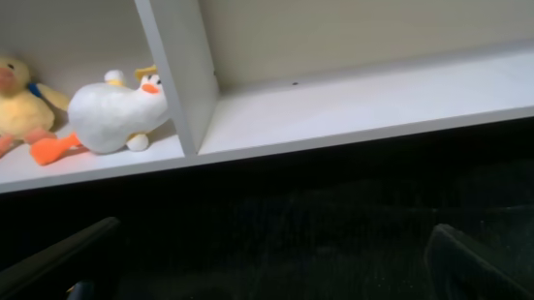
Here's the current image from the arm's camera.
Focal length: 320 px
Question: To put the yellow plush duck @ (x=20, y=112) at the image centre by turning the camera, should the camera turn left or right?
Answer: left

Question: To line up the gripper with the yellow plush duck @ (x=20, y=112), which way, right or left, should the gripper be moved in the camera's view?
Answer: left

